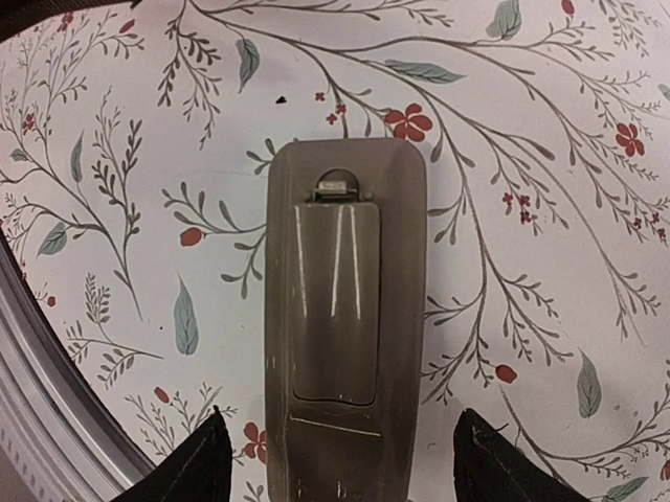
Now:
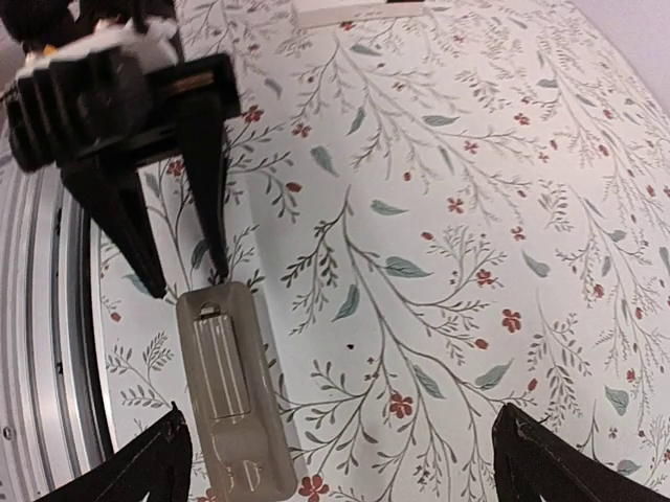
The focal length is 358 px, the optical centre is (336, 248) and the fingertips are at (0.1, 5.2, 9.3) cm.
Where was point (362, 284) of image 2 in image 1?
[251, 32]
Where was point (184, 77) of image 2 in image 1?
out of view
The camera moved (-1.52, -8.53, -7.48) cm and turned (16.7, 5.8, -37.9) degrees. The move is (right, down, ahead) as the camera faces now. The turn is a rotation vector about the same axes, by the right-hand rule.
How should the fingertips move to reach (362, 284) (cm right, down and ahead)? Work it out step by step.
Same point in image 1: (251, 32)
Lens distortion: too large to triangulate
Estimated depth ≈ 22.7 cm
Right of the camera = (x - centre x) × depth / focal length = (362 - 336) × 22.7 / 358 = 1.6 cm
Down from the camera = (y - centre y) × depth / focal length = (284 - 248) × 22.7 / 358 = 2.3 cm
Offset = (right, down, depth) - fingertips = (1.6, 2.3, 22.7) - (0.1, 5.2, 9.3) = (1.5, -2.9, 13.4) cm
Would the fingertips close on that exact spot? no
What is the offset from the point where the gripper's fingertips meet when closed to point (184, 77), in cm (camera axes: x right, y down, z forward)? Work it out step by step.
Same point in image 1: out of view, so can't triangulate
Estimated depth ≈ 13.5 cm
Right of the camera ≈ -6.7 cm
Down from the camera ≈ -7.5 cm
Offset = (right, down, depth) - fingertips = (-6.7, -7.5, 13.5) - (0.1, 5.2, 9.3) = (-6.8, -12.7, 4.2) cm
Would the fingertips close on that exact spot? no
